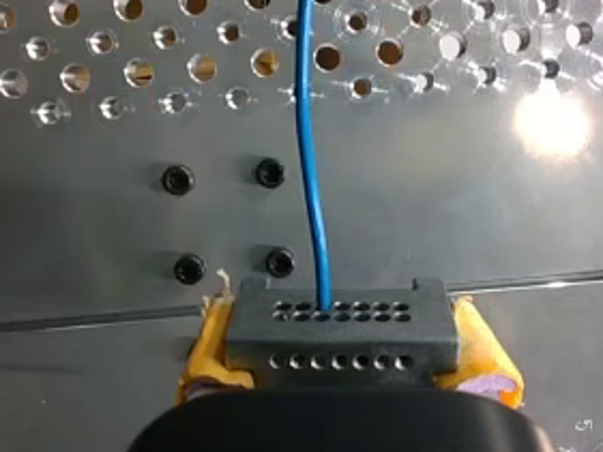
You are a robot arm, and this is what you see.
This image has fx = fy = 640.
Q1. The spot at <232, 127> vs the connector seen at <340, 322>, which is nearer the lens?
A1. It's the connector seen at <340, 322>.

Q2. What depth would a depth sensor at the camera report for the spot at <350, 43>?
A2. Around 20.5 cm.

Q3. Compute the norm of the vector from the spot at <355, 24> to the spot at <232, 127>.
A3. Close to 5.1 cm.

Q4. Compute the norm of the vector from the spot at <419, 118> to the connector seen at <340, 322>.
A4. It's about 11.2 cm.

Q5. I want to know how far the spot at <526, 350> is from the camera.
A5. Its depth is about 22.4 cm.

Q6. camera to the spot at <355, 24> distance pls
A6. Estimated at 20.5 cm.

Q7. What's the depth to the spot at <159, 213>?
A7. I'd estimate 21.8 cm.

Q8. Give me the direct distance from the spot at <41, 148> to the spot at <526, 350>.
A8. It comes to 17.7 cm.

